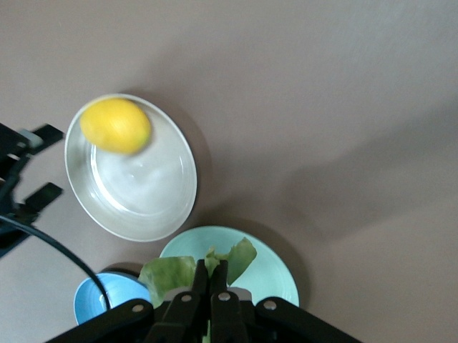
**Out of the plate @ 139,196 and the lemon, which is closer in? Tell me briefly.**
The lemon is closer.

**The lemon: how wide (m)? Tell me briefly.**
Best guess: 0.084 m.

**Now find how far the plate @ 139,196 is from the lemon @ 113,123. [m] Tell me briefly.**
Around 0.105 m, point to point.

